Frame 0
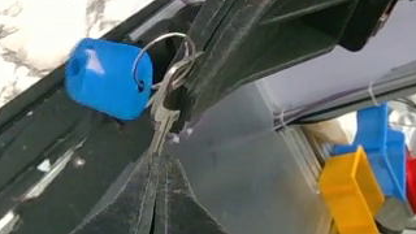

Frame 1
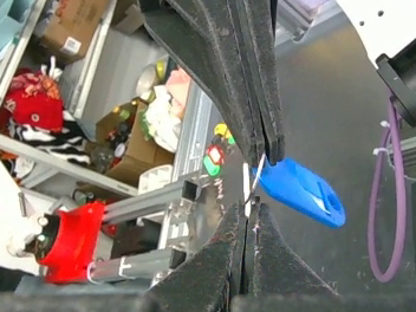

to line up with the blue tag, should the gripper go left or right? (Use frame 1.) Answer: right
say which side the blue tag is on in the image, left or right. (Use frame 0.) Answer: left
